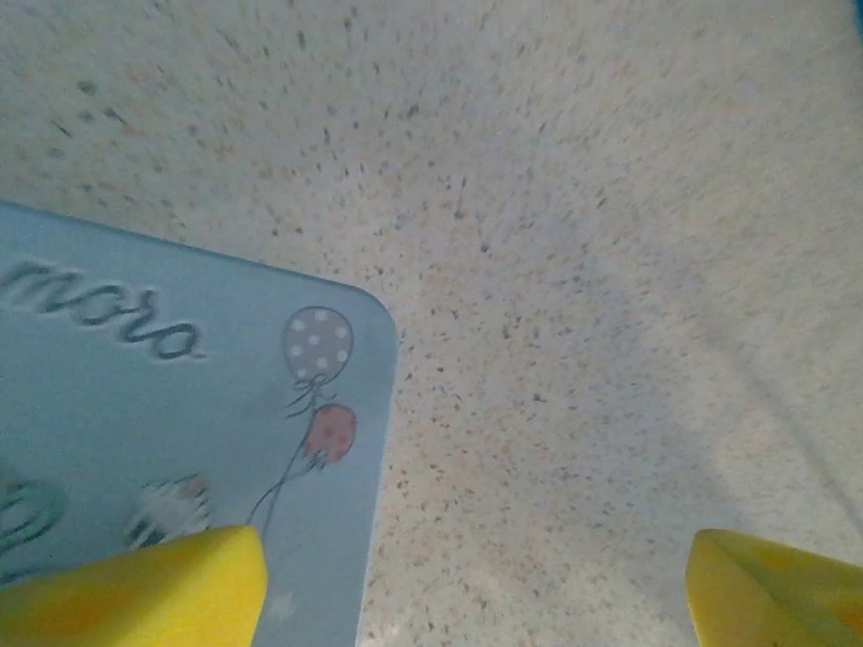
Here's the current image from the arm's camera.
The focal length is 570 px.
whats the distance to the cartoon-printed tin box at 190,389 from the gripper fingers Answer: 0.06 m
